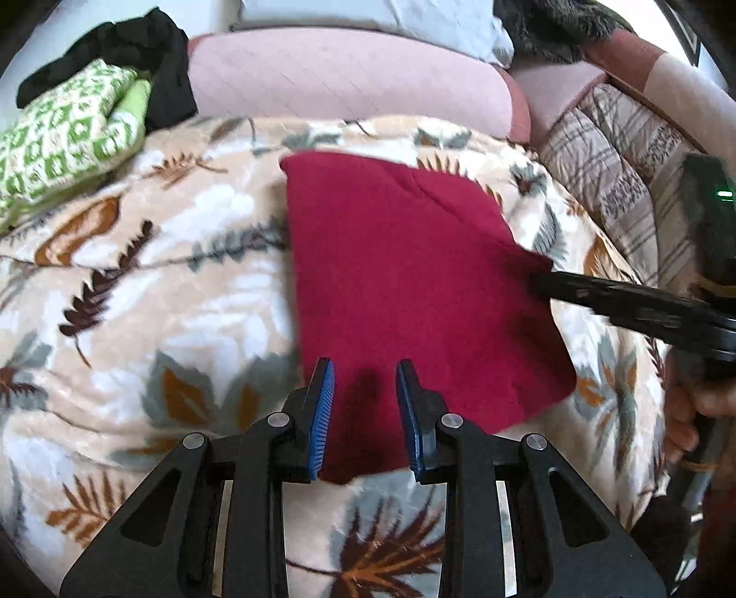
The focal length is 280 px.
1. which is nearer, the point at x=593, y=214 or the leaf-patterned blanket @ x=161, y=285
leaf-patterned blanket @ x=161, y=285
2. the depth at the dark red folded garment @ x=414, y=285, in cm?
17.8
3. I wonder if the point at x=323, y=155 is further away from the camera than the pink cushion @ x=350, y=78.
No
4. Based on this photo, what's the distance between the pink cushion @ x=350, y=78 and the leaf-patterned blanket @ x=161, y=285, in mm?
410
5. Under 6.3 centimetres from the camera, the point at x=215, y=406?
No
